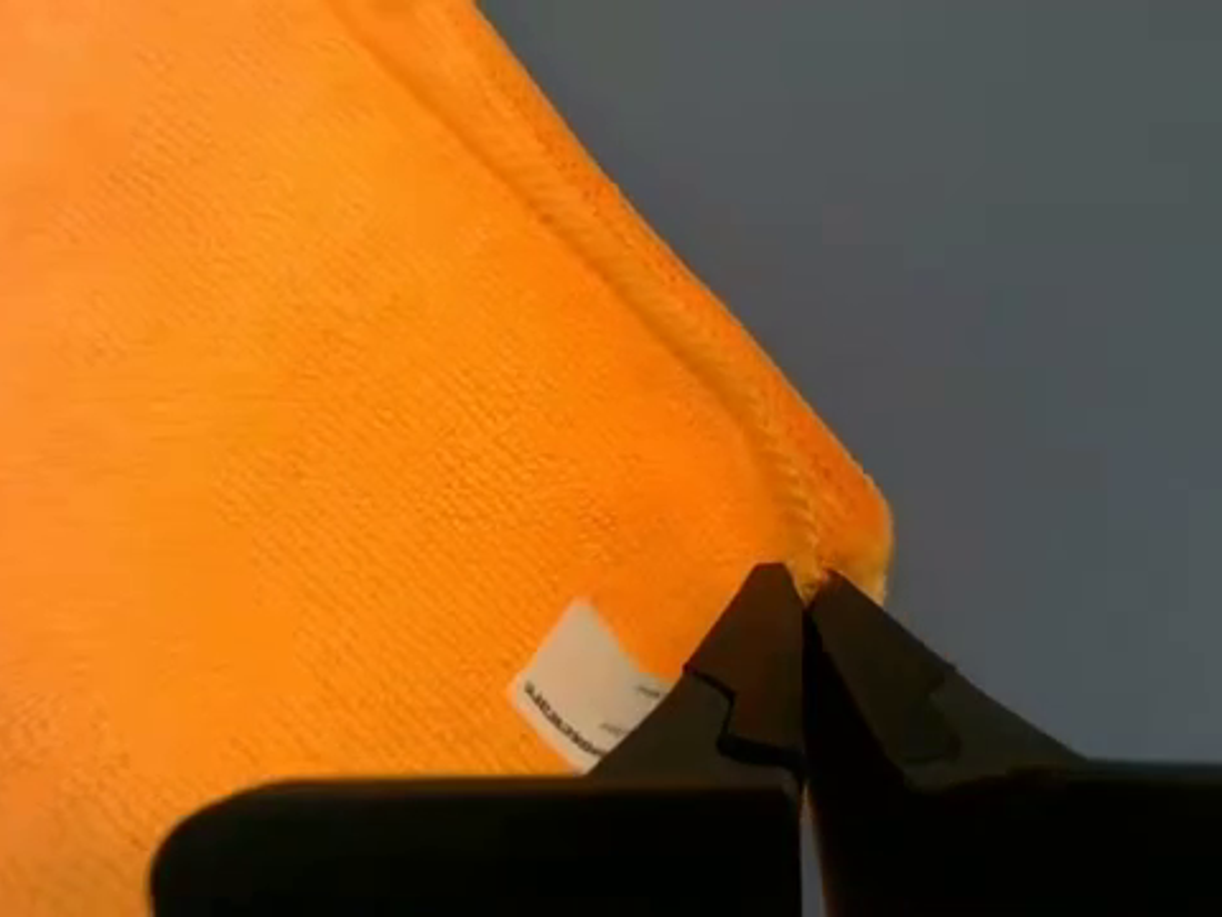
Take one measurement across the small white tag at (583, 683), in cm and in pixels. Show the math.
Physical span ≈ 1.7 cm
Opposite edges: (537, 730), (620, 647)
Apparent span = √((620 - 537)² + (730 - 647)²) = 117 px
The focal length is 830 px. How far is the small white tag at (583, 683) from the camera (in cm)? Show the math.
Distance from the camera = focal length × physical span / apparent span = 830 × 1.7 / 117 = 12.1 cm
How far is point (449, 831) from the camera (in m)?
0.04
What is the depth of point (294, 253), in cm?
13.1
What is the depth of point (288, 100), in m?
0.13
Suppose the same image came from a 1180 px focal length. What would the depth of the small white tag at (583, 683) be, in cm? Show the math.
Distance from the camera = focal length × physical span / apparent span = 1180 × 1.7 / 117 = 17.1 cm
